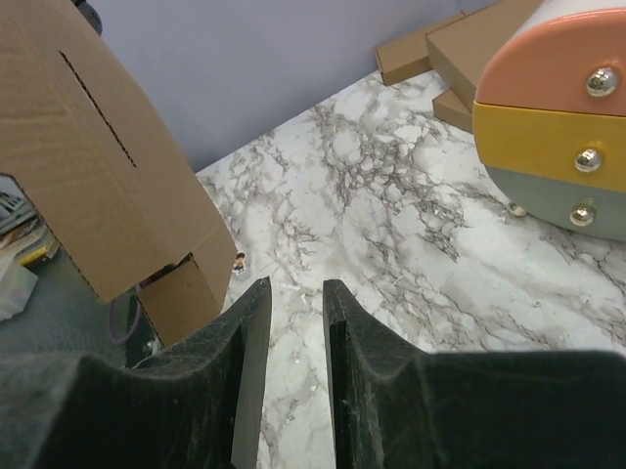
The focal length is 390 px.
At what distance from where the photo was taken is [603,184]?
351 millimetres

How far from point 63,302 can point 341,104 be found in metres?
0.720

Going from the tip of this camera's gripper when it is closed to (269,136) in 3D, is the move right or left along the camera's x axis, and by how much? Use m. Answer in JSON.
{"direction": "left", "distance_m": 0.097}

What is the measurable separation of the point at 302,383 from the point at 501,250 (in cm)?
29.0

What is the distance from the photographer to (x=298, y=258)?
0.597 m

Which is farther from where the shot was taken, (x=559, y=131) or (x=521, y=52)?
(x=559, y=131)

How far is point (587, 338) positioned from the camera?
0.370m

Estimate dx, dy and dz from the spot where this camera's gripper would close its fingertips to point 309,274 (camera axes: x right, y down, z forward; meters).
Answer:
(-0.001, 0.037, 0.418)

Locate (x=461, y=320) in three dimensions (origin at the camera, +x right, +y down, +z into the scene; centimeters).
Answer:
(16.5, 9.5, 43.2)

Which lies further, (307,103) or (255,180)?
(307,103)

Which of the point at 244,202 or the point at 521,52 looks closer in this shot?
the point at 521,52

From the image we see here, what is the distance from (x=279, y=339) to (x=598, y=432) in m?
0.507

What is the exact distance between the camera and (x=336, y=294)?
12.2 centimetres

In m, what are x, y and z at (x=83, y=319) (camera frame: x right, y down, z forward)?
(-0.437, 0.156, 0.721)

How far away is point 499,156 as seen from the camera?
41.0 cm

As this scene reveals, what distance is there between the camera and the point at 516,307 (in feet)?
1.367

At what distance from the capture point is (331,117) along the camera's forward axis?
81.9cm

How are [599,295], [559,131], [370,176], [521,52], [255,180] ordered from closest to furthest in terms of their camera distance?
[521,52], [559,131], [599,295], [370,176], [255,180]

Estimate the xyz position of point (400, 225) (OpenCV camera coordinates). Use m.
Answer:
(0.123, -0.016, 0.555)

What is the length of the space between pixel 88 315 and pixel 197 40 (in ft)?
1.903

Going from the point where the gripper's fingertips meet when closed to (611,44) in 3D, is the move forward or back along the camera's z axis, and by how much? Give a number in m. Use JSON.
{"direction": "forward", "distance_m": 0.125}

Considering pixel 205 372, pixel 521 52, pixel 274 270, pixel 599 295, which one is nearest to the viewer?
pixel 205 372

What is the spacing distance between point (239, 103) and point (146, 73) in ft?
0.651

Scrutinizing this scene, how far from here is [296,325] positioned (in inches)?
20.42

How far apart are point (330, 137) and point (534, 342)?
0.530 meters

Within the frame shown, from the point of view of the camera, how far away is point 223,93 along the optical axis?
85.1 cm

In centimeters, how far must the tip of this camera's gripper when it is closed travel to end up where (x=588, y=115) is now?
31.2
